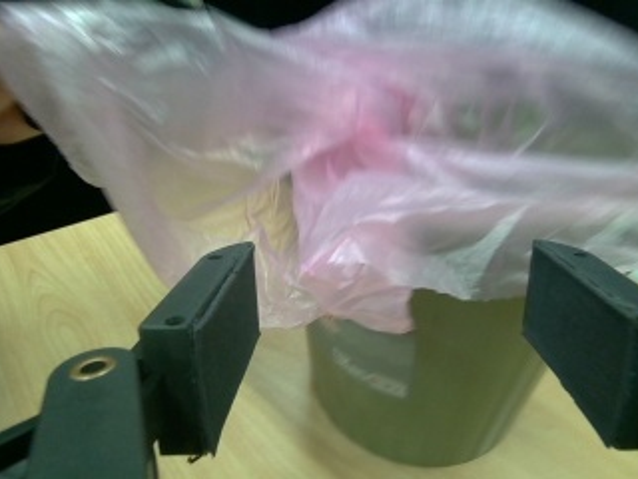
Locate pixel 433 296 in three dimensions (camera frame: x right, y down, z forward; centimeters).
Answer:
(5.0, 2.5, 18.6)

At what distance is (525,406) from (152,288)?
1.127 feet

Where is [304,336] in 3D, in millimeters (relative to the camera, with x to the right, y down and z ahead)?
(-12, 83, 374)

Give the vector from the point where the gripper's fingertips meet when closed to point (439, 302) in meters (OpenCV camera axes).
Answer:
(0.035, 0.021, 0.076)

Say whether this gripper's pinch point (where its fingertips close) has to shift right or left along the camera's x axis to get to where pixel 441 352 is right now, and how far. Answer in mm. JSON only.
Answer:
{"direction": "right", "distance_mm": 41}

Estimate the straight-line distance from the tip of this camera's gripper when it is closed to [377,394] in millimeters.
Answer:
160

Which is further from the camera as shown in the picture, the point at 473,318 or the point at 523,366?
the point at 523,366

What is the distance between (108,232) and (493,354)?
17.60 inches

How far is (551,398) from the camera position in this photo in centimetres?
32.1

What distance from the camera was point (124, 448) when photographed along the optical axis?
5.0 centimetres

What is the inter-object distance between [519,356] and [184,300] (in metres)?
0.185

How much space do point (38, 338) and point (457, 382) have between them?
13.39 inches

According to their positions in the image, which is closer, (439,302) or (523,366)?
(439,302)

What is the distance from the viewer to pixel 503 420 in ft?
0.842

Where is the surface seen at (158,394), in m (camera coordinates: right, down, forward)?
(-0.023, 0.023, 0.066)

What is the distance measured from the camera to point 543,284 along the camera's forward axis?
0.295 ft

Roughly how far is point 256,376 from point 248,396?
18 mm

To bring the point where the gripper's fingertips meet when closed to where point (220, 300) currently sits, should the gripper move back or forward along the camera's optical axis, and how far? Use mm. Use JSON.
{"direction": "back", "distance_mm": 36}

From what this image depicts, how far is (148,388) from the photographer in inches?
2.54

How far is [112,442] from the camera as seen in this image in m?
0.051

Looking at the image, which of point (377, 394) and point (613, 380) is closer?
point (613, 380)

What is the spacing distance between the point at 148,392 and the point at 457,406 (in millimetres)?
207

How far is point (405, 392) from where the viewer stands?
0.770 feet

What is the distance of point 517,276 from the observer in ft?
0.508

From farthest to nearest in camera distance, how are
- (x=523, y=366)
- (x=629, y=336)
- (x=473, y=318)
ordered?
1. (x=523, y=366)
2. (x=473, y=318)
3. (x=629, y=336)

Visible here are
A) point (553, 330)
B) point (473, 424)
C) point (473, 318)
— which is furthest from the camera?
point (473, 424)

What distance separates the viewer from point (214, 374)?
0.073 m
